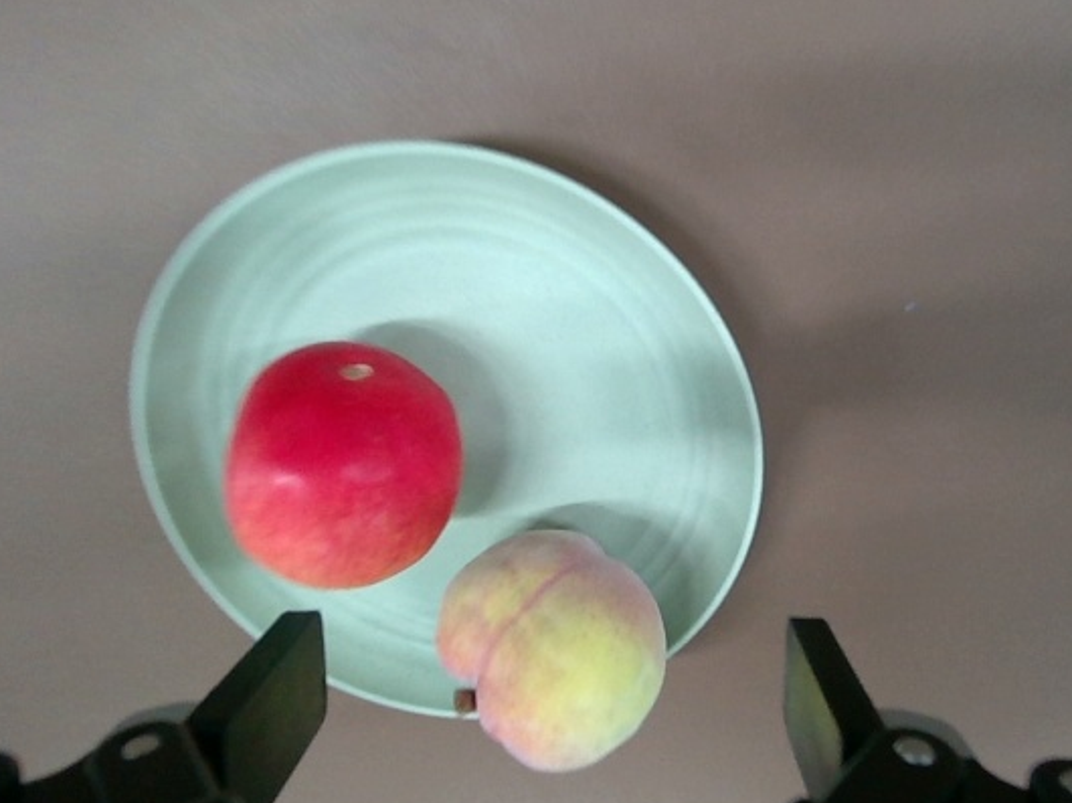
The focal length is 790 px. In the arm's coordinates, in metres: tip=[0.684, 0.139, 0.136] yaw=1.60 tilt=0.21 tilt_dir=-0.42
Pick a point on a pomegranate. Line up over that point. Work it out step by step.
Pomegranate: at (344, 462)
Spot straight below the gripper: (614, 398)
Error right in the picture ≈ -0.075 m
Error up in the picture ≈ 0.004 m
Picture right, in the arm's axes = (cos(yaw), sin(yaw)) = (cos(1.60), sin(1.60)) = (-0.029, 1.000)
Picture up, in the arm's axes = (-sin(yaw), cos(yaw)) = (-1.000, -0.029)
Move = error right × picture right + error up × picture up = -0.075 × (-0.029, 1.000) + 0.004 × (-1.000, -0.029) = (-0.002, -0.075) m
Target = tip + move = (0.684, 0.139) + (-0.002, -0.075) = (0.682, 0.064) m
Distance to move = √((-0.002)² + (-0.075)²) = 0.075 m
Lined up to begin with (within 0.02 m)? 0.075 ≥ 0.02, so no
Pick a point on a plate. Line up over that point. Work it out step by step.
Plate: at (569, 346)
Spot straight below the gripper: (614, 398)
Error right in the picture ≈ -0.016 m
Error up in the picture ≈ 0.019 m
Picture right, in the arm's axes = (cos(yaw), sin(yaw)) = (cos(1.60), sin(1.60)) = (-0.029, 1.000)
Picture up, in the arm's axes = (-sin(yaw), cos(yaw)) = (-1.000, -0.029)
Move = error right × picture right + error up × picture up = -0.016 × (-0.029, 1.000) + 0.019 × (-1.000, -0.029) = (-0.019, -0.017) m
Target = tip + move = (0.684, 0.139) + (-0.019, -0.017) = (0.665, 0.122) m
Distance to move = √((-0.019)² + (-0.017)²) = 0.025 m
Lined up to begin with (within 0.02 m)? 0.025 ≥ 0.02, so no
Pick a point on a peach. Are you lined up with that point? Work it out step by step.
Peach: at (553, 650)
Spot straight below the gripper: (614, 398)
Error right in the picture ≈ -0.014 m
Error up in the picture ≈ -0.054 m
Picture right, in the arm's axes = (cos(yaw), sin(yaw)) = (cos(1.60), sin(1.60)) = (-0.029, 1.000)
Picture up, in the arm's axes = (-sin(yaw), cos(yaw)) = (-1.000, -0.029)
Move = error right × picture right + error up × picture up = -0.014 × (-0.029, 1.000) + (-0.054) × (-1.000, -0.029) = (0.054, -0.012) m
Target = tip + move = (0.684, 0.139) + (0.054, -0.012) = (0.738, 0.127) m
Distance to move = √(0.054² + (-0.012)²) = 0.055 m
Lined up (within 0.02 m)? 0.055 ≥ 0.02, so no
